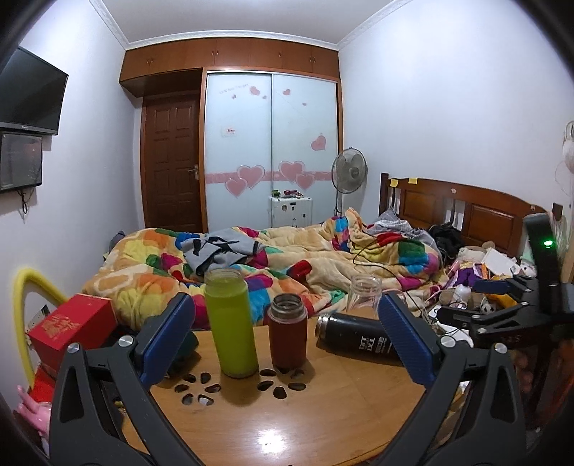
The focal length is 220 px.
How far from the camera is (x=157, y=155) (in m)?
2.36

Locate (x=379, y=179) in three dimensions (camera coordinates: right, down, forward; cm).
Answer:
(82.8, -47.7, 183.0)

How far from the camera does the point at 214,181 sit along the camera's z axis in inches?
84.22

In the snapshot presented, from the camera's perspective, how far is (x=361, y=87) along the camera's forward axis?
70.89 inches

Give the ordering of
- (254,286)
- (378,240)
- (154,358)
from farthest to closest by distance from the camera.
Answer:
(378,240) → (254,286) → (154,358)

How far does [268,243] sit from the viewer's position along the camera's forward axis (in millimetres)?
1222

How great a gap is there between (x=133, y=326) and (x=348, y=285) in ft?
2.39

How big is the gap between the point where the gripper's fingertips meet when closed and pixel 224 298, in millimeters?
159

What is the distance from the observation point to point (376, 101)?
1658 mm

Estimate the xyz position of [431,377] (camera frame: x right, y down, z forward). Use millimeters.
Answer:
(54, 55, 56)

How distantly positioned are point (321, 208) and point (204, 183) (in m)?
1.30

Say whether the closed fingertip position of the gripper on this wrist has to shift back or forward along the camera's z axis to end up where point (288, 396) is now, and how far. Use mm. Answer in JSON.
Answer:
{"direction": "forward", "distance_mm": 131}

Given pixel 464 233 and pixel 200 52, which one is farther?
pixel 200 52

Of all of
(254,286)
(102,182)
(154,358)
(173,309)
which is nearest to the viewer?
(154,358)

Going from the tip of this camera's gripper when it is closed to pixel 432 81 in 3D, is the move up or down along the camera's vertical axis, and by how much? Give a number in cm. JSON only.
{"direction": "up", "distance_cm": 107.9}

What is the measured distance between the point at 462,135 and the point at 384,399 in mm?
1426

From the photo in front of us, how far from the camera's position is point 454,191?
1.06 metres

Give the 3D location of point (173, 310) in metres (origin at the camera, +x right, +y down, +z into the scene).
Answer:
(-0.054, 0.037, 0.089)

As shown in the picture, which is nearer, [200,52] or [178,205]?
[200,52]

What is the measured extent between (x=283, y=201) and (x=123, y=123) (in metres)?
2.15

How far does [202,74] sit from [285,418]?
2.57 m

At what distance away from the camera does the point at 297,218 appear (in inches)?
77.43

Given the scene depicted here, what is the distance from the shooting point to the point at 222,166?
2.12 meters

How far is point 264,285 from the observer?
0.68 m

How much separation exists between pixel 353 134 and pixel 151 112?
2.56m

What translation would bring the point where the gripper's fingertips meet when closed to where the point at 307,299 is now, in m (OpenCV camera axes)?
(0.066, 0.179, 0.545)

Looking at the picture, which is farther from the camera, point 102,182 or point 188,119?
point 188,119
